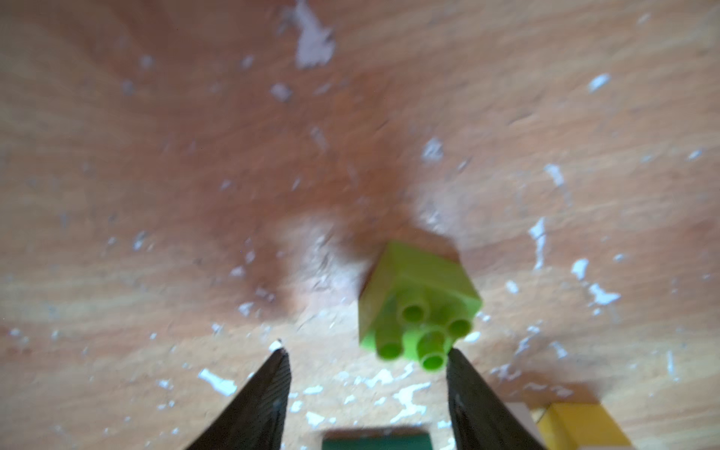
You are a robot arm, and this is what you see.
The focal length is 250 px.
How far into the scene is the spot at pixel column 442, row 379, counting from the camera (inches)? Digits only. 5.1
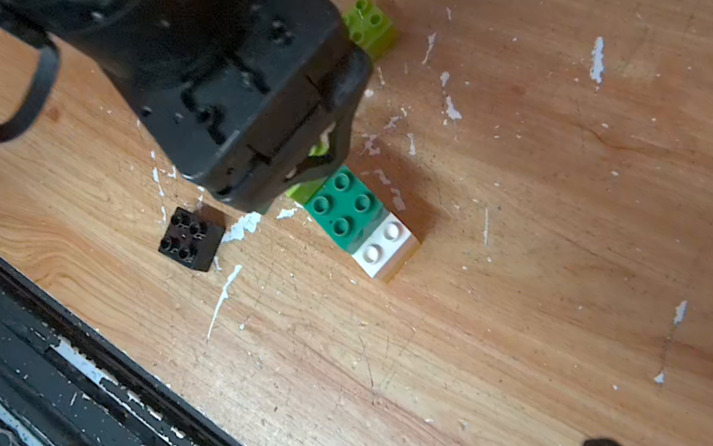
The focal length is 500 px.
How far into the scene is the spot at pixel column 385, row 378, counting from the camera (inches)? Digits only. 11.8
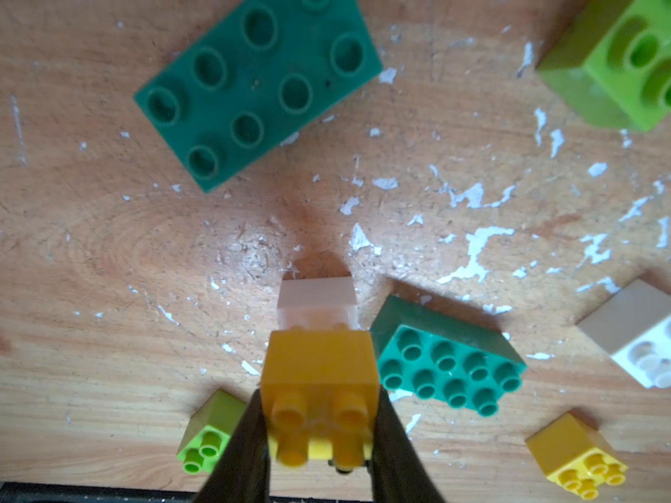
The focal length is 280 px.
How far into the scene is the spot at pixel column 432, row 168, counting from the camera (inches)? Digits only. 4.3
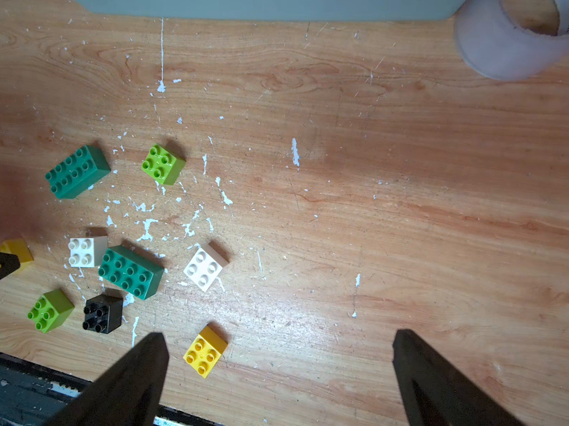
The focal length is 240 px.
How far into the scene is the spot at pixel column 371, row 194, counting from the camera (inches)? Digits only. 9.6
